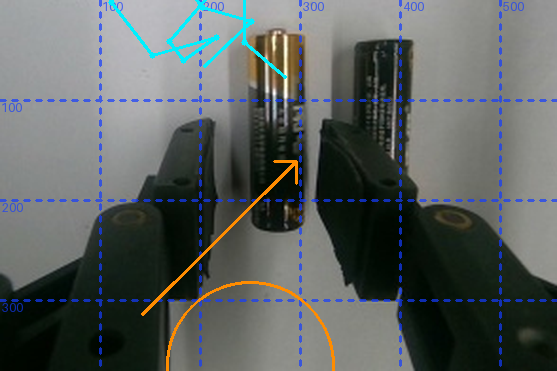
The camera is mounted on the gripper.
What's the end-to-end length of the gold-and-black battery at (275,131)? 4.5 cm
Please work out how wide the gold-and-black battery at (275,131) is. 1.2 cm
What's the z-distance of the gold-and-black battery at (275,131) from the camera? 8.9 cm
